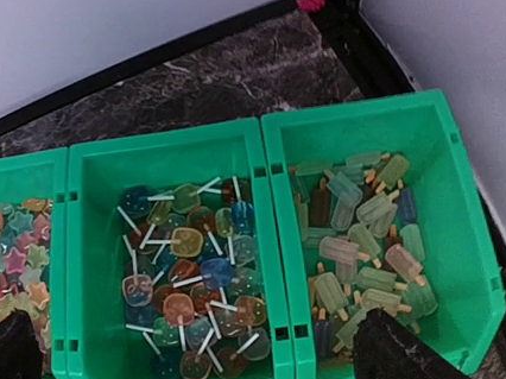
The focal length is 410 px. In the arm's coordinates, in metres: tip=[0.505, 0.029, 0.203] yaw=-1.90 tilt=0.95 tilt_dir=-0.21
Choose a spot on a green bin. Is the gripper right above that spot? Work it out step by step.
Green bin: pixel (107, 355)
Going straight down, the gripper lands at: (242, 334)
Gap right in the picture ≈ -0.081 m
Gap up in the picture ≈ -0.015 m
Picture right, in the arm's axes = (cos(yaw), sin(yaw)) = (cos(-1.90), sin(-1.90)) = (-0.323, -0.946)
Picture up, in the arm's axes = (-sin(yaw), cos(yaw)) = (0.946, -0.323)
Move = gap right × picture right + gap up × picture up = -0.081 × (-0.323, -0.946) + (-0.015) × (0.946, -0.323) = (0.012, 0.081) m
Target = tip + move = (0.505, 0.029) + (0.012, 0.081) = (0.517, 0.110) m
Length of the move = √(0.012² + 0.081²) = 0.082 m
Lined up (within 0.02 m)? 0.082 ≥ 0.02, so no
